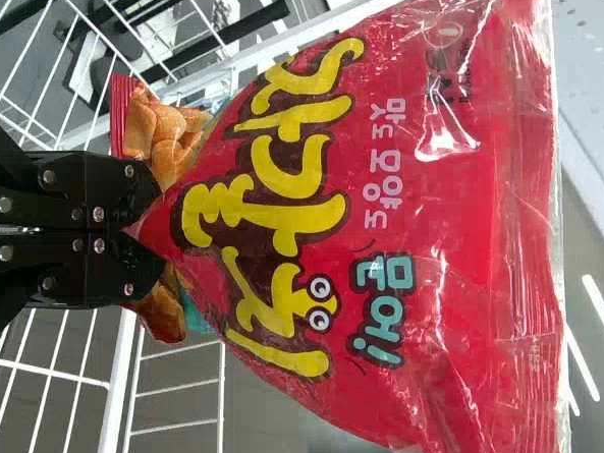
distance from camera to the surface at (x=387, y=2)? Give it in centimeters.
41.4 centimeters
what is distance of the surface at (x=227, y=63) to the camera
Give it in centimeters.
46.3 centimeters
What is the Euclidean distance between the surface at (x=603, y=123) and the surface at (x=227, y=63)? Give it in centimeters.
36.9 centimeters
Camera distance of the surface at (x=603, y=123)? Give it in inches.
9.9 inches
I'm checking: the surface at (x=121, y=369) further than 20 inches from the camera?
no
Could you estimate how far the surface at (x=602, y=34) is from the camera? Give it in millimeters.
282 millimeters
